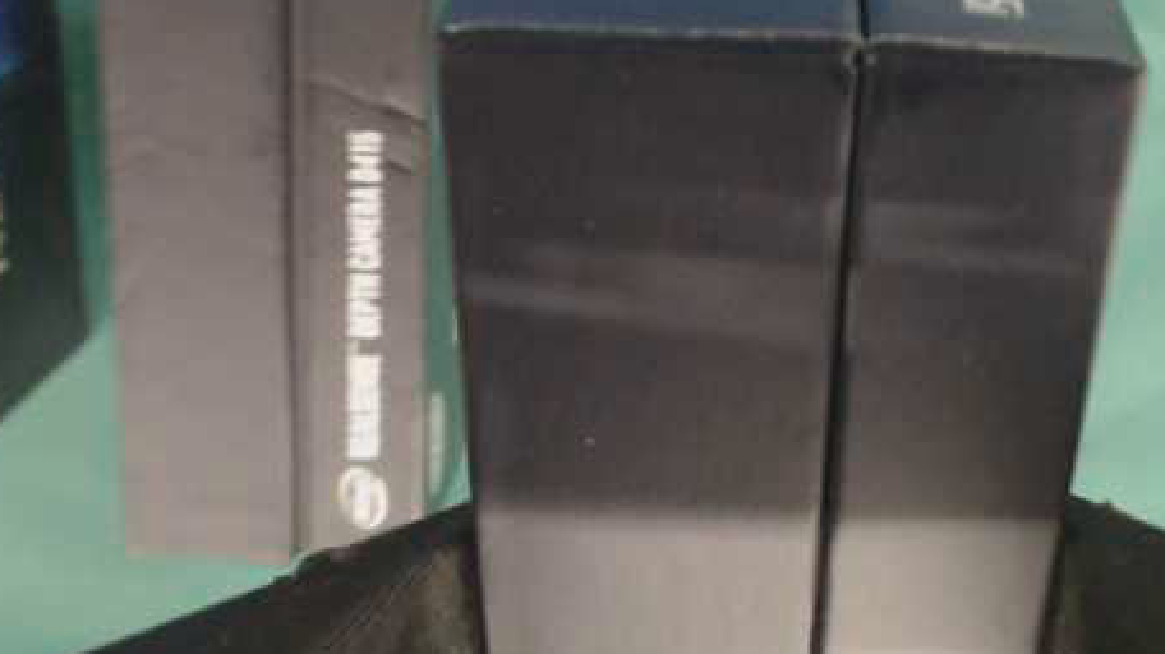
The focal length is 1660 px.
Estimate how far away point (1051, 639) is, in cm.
14.1
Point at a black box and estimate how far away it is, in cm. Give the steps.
Location: (780, 361)
Edges: (471, 439), (1076, 439)
Size in pixels = 1076 - 471 = 605 px
Real size ~ 4.5 cm
Depth = focal length * real size / size in pixels = 1660 * 4.5 / 605 = 12.3 cm
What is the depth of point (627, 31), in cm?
10.2
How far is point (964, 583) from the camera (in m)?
0.13
